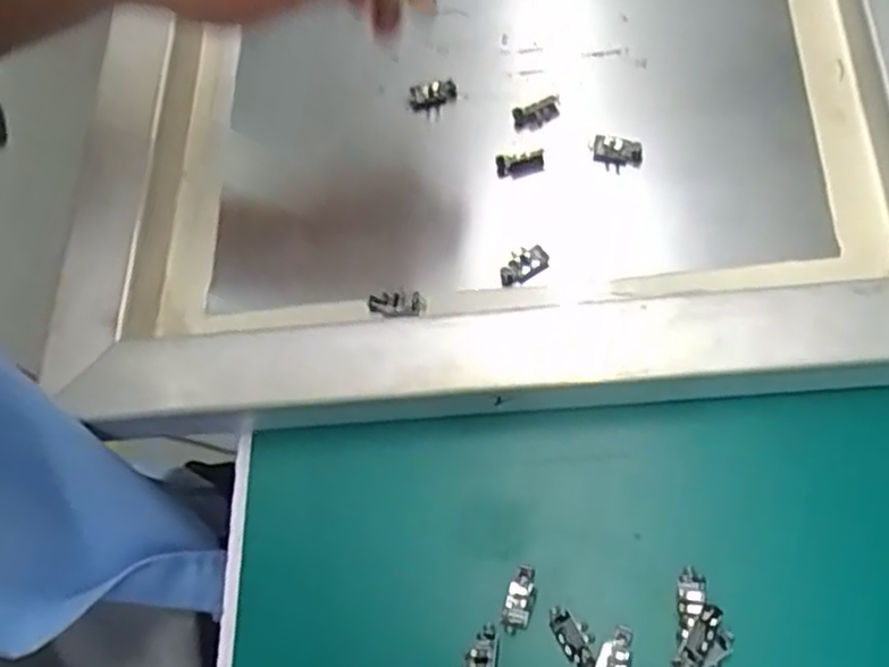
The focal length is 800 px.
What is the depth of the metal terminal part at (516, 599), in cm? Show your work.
Edges: (530, 566), (510, 633)
Actual size: about 2.8 cm
Size in pixels = sqrt((530 - 510)^2 + (633 - 566)^2) = 70 px
Depth = focal length * actual size / size in pixels = 800 * 2.8 / 70 = 32.0 cm
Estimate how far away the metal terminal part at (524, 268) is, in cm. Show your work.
Edges: (501, 283), (547, 253)
Actual size: about 2.6 cm
Size in pixels = sqrt((547 - 501)^2 + (283 - 253)^2) = 55 px
Depth = focal length * actual size / size in pixels = 800 * 2.6 / 55 = 37.8 cm
